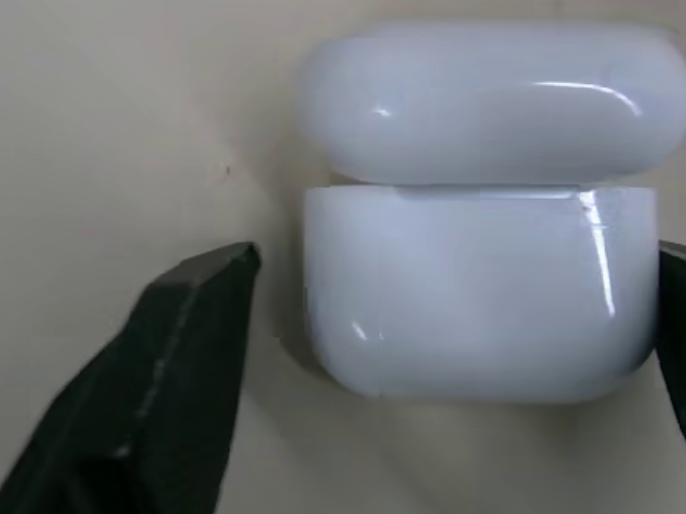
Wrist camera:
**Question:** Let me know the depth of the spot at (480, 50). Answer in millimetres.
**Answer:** The spot at (480, 50) is at a depth of 75 mm.

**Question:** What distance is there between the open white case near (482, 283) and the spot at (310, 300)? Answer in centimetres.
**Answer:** The distance separating the open white case near (482, 283) and the spot at (310, 300) is roughly 2.4 cm.

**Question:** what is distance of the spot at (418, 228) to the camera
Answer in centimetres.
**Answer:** The spot at (418, 228) appears at a camera distance of 8.1 cm.

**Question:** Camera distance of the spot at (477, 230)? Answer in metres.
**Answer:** In this image, the depth of the spot at (477, 230) is roughly 0.080 m.

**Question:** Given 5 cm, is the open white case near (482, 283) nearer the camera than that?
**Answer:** No

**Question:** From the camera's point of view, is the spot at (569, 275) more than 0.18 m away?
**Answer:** No

